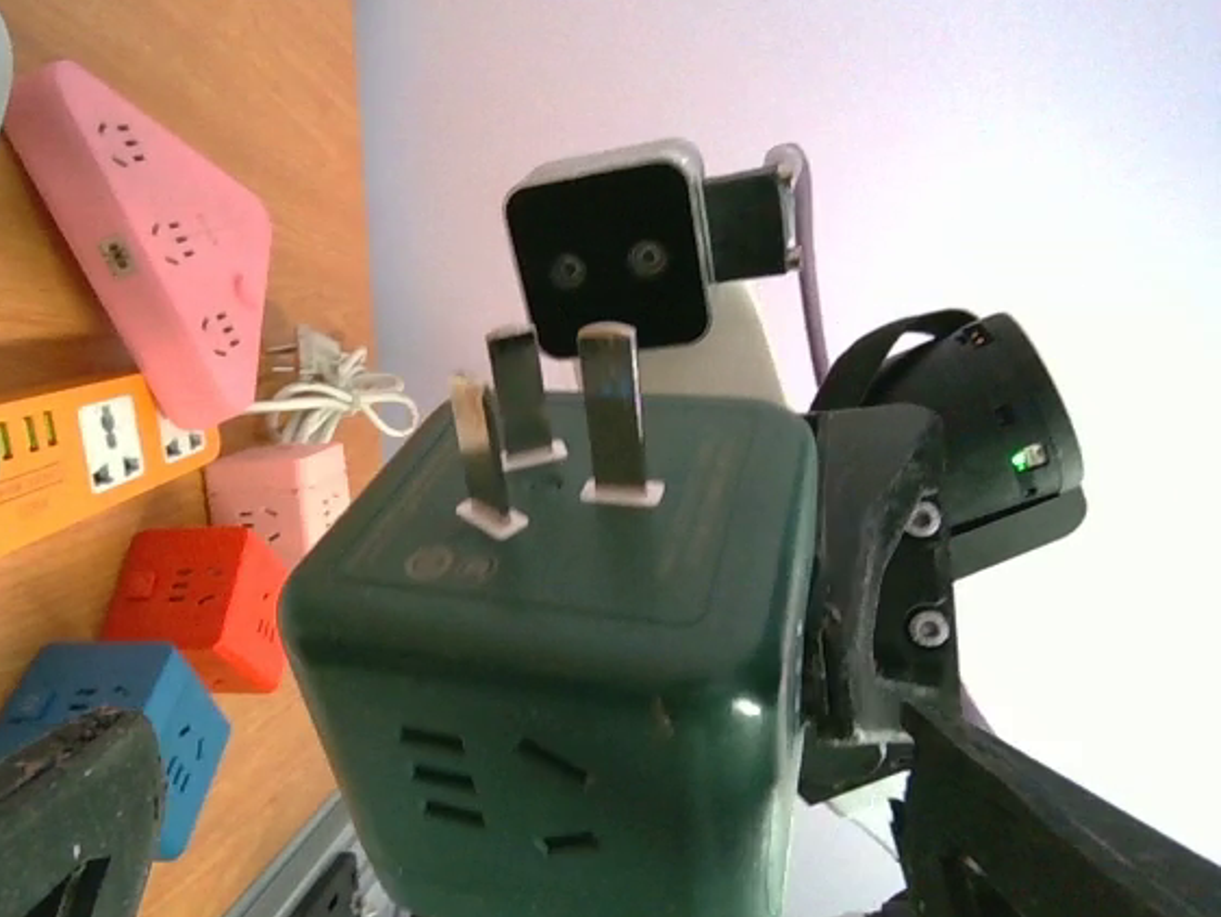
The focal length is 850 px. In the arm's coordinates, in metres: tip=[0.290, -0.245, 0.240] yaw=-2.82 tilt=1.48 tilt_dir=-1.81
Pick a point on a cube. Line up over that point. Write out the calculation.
Cube: pixel (570, 679)
Spot straight below the gripper: (440, 759)
Offset right in the picture ≈ -0.019 m (as if seen from straight overhead; perspective puts the point's pixel right of the landing spot)
Offset up in the picture ≈ 0.002 m
Picture right, in the arm's axes = (cos(yaw), sin(yaw)) = (cos(-2.82), sin(-2.82)) = (-0.949, -0.316)
Picture up, in the arm's axes = (-sin(yaw), cos(yaw)) = (0.316, -0.949)
Move = offset right · picture right + offset up · picture up = -0.019 · (-0.949, -0.316) + 0.002 · (0.316, -0.949) = (0.019, 0.004) m
New position = tip + move = (0.290, -0.245) + (0.019, 0.004) = (0.309, -0.241) m
Distance to move = √(0.019² + 0.004²) = 0.019 m
Lined up to begin with (within 0.02 m)? 0.019 < 0.02, so yes
